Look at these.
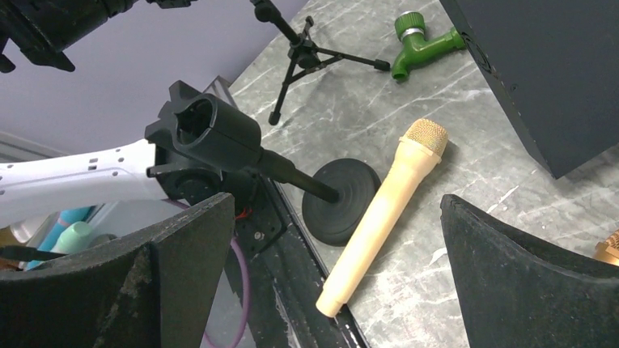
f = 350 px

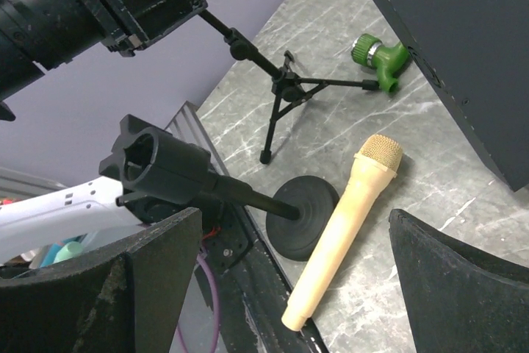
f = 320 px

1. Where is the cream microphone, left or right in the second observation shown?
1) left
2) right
2)
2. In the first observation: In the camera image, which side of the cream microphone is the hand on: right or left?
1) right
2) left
2)
